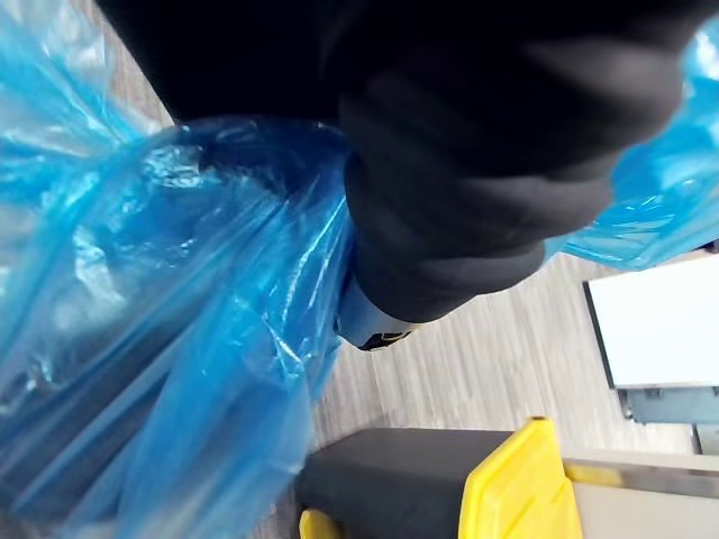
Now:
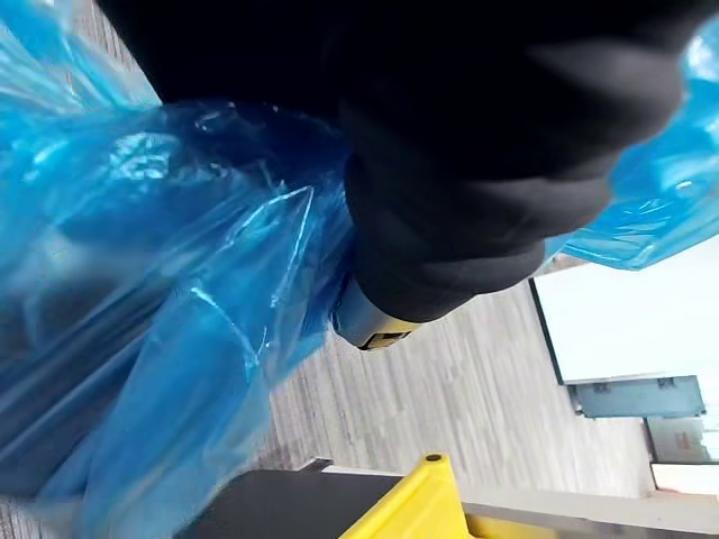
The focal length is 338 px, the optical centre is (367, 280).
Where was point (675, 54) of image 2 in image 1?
on the gripper
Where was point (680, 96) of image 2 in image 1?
on the gripper
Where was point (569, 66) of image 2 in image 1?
on the gripper
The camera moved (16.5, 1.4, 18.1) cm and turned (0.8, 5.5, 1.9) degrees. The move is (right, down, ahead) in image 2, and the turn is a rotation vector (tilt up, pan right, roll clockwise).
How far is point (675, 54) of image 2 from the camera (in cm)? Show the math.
In image 1: it moves with the camera, so can't triangulate
Depth by eye ≈ 4.3 cm
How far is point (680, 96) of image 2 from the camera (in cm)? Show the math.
In image 1: it moves with the camera, so can't triangulate
Depth by eye ≈ 4.8 cm
